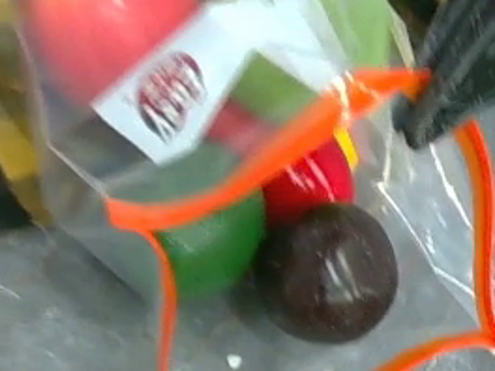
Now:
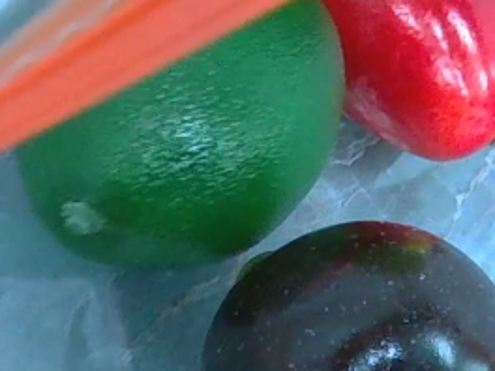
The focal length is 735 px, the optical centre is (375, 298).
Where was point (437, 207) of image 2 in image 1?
hidden
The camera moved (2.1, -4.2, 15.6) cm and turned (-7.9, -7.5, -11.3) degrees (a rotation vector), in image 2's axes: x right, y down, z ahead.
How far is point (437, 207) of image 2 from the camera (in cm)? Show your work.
In image 1: hidden, so can't triangulate
Depth: about 24.6 cm
